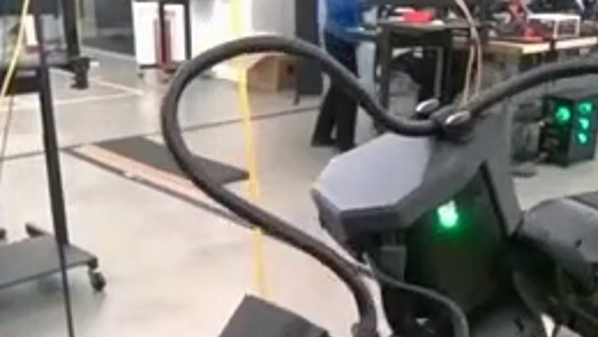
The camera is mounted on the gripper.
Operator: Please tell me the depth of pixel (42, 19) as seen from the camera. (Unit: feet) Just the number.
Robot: 8.8
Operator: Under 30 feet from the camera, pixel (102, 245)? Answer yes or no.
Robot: Yes.
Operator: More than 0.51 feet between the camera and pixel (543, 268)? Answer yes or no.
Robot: Yes.
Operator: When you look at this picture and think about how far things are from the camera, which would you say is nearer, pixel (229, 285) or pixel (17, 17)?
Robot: pixel (17, 17)
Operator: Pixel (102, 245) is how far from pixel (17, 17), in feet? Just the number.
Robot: 4.2
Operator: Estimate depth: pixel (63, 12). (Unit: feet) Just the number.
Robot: 9.1
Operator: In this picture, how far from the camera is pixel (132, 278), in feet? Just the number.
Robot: 10.8
